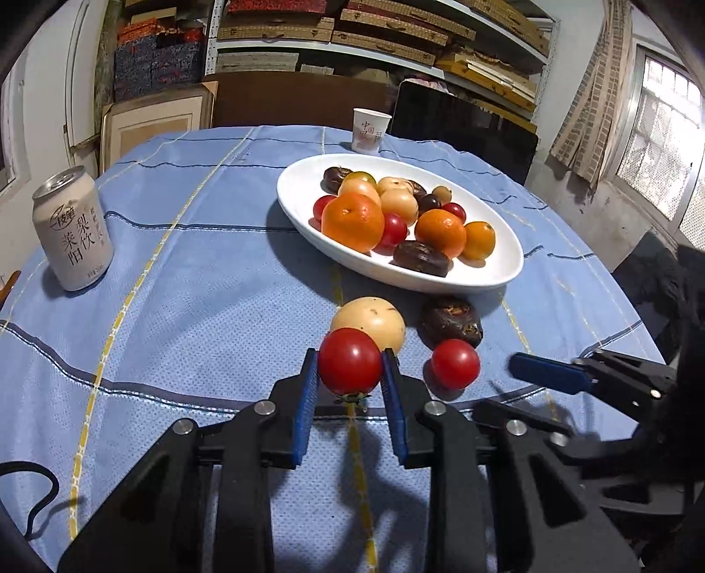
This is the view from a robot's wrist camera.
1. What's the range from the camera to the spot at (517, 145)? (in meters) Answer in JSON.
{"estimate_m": 1.247}
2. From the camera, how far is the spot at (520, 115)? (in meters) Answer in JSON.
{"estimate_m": 1.200}
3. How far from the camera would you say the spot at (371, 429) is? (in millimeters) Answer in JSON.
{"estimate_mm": 129}
